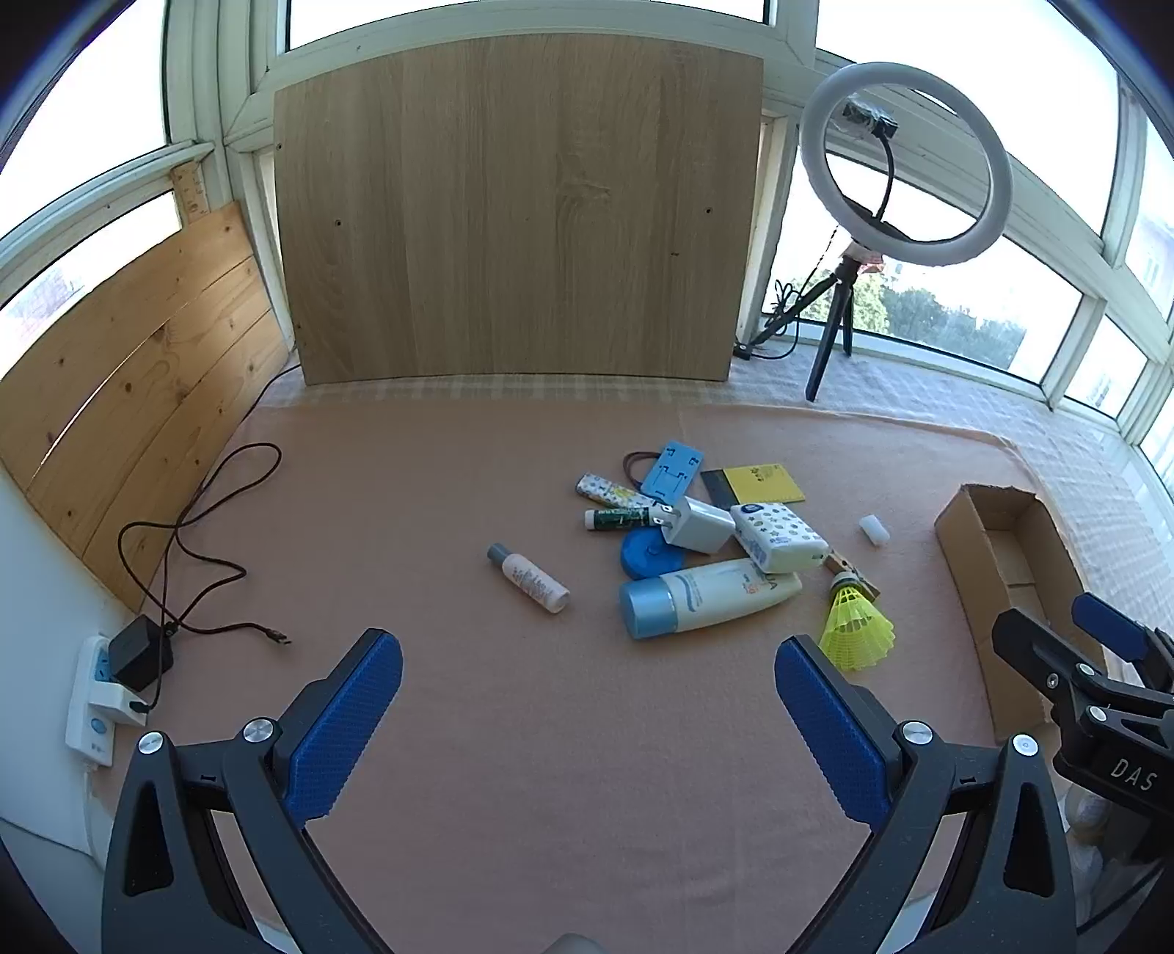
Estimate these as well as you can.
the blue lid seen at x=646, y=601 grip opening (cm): 3.9
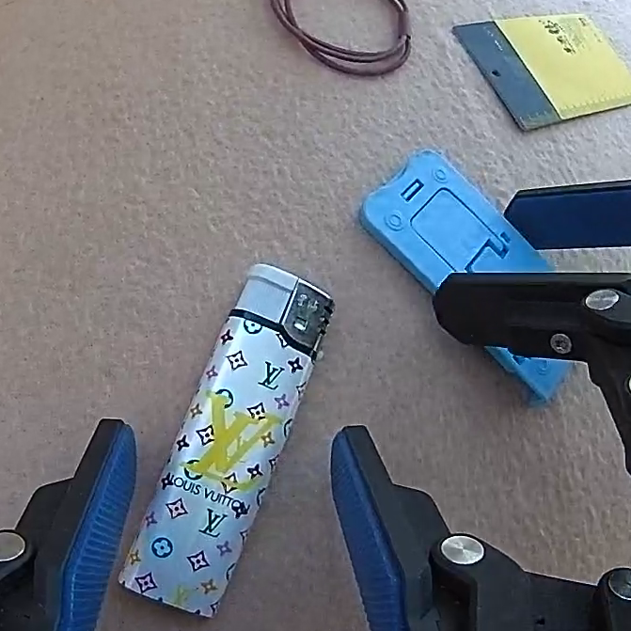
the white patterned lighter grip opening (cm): 2.5
